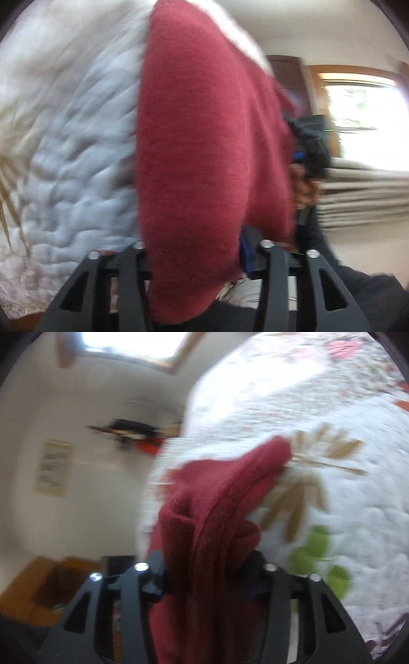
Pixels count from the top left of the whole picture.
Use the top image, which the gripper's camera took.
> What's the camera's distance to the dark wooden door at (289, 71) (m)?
1.204 metres or so.
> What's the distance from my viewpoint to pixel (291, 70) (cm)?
Around 119.7 centimetres.
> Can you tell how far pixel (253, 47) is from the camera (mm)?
993 millimetres.
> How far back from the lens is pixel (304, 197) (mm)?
Estimated at 251 millimetres.
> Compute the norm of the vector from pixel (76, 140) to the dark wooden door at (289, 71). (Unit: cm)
The distance is about 170.6 centimetres.
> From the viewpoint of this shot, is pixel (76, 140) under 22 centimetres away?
Yes.
